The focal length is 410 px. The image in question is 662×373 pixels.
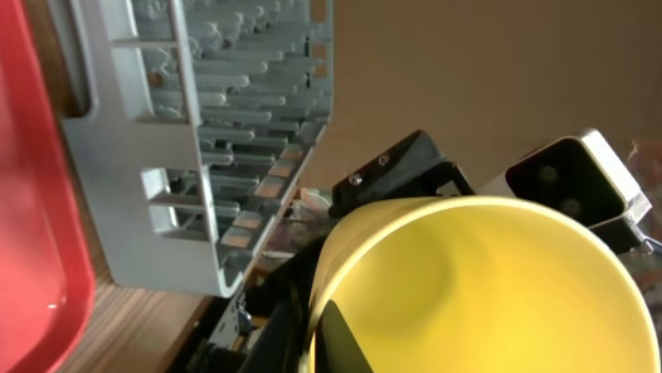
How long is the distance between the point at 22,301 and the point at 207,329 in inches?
11.99

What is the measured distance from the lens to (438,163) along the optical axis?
212 mm

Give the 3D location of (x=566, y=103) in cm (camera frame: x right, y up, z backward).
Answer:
(44.3, 15.6, -78.2)

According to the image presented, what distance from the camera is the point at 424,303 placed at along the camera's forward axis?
5.19 inches

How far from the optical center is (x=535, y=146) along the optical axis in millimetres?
830

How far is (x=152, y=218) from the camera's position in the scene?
0.995ft

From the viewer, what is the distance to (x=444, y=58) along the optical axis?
30.99 inches

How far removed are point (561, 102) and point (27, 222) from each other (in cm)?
84.4

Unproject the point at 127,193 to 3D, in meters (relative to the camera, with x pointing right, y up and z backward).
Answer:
(-0.151, -0.005, -0.295)

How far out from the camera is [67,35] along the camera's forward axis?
248 millimetres

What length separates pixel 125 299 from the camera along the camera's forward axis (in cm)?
36.2

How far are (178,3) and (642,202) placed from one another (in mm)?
253

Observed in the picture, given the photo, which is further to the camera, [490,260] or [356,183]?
[356,183]

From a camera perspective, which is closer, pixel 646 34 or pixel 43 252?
pixel 43 252

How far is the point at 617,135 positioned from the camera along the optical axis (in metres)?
0.79

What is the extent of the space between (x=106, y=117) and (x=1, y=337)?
0.15m

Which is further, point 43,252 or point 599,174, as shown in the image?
point 43,252

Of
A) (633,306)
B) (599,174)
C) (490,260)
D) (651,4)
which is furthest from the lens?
(651,4)

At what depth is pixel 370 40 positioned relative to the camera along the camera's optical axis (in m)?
0.80

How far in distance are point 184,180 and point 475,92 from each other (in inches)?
26.05

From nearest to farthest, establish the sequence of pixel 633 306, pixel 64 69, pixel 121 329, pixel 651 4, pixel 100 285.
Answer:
pixel 633 306, pixel 64 69, pixel 100 285, pixel 121 329, pixel 651 4

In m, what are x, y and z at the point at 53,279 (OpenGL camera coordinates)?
(-0.195, -0.065, -0.277)

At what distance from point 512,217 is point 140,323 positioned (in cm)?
39.1
